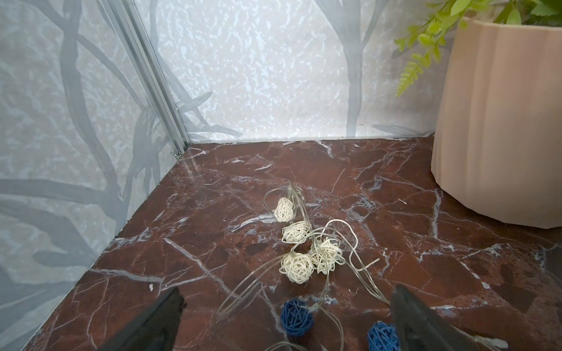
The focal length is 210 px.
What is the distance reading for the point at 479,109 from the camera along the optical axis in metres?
0.199

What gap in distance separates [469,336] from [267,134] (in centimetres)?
41.9

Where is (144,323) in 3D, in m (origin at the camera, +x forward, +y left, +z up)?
(0.071, 0.045, -0.046)

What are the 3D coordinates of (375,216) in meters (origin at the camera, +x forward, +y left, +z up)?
(0.271, -0.122, -0.050)

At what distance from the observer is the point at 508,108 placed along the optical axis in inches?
7.01

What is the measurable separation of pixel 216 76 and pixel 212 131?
119 millimetres

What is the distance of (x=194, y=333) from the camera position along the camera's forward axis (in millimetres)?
199

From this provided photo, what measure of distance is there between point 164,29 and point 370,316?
19.85 inches

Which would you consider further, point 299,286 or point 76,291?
point 76,291

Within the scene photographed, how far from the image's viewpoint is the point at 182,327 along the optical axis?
20.4 cm

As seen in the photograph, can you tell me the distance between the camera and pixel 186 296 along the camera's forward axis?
22.6 centimetres

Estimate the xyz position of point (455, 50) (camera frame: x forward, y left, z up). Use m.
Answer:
(0.215, -0.180, 0.121)

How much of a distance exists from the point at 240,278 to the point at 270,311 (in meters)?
0.048

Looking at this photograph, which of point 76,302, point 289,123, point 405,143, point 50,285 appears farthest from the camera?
point 289,123

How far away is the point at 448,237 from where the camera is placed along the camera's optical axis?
0.778ft

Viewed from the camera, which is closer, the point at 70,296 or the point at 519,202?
the point at 519,202

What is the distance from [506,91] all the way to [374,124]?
0.260 m

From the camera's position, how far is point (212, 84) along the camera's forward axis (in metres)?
0.432

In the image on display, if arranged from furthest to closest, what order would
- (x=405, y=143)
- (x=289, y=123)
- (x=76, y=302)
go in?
(x=289, y=123) > (x=405, y=143) > (x=76, y=302)

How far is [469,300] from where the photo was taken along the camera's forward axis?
0.189 meters

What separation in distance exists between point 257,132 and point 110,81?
0.269 meters

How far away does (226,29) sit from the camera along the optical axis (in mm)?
372
